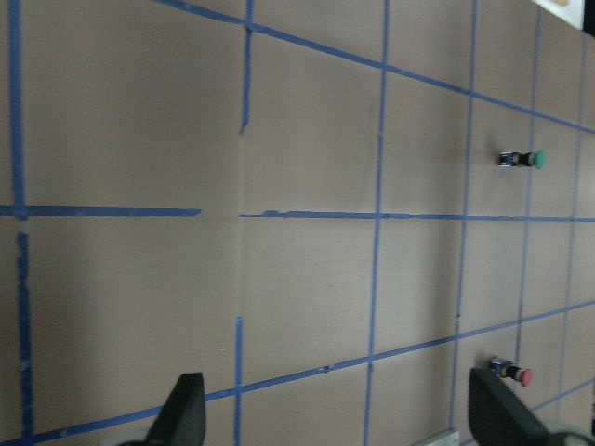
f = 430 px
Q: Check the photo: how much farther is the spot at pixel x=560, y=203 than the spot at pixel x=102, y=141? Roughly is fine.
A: 61 cm
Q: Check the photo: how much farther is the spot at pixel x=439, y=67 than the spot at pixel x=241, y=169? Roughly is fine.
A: 20 cm
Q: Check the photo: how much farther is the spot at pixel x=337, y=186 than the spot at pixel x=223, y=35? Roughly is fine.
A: 13 cm
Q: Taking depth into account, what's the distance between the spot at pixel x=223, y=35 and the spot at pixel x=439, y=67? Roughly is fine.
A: 41 cm
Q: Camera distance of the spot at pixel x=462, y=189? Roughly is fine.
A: 83 cm
